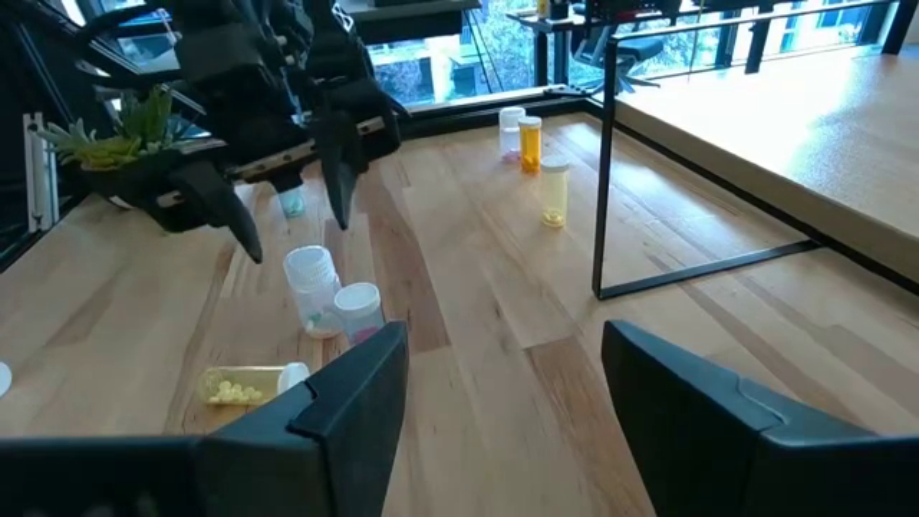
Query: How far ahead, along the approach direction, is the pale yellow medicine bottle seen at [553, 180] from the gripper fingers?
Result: 33.0 cm
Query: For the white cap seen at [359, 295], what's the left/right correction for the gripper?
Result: 7.5 cm to the left
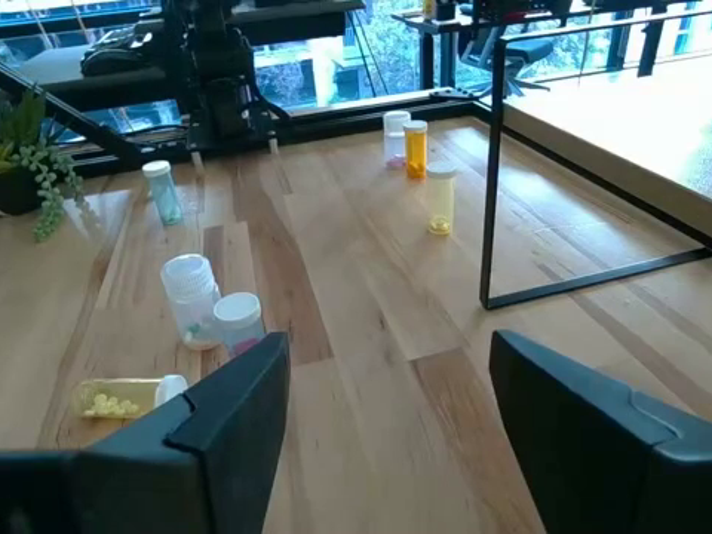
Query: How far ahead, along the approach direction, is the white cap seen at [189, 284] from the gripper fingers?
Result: 18.7 cm
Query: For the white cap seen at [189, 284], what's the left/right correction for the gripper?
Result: 11.5 cm to the left
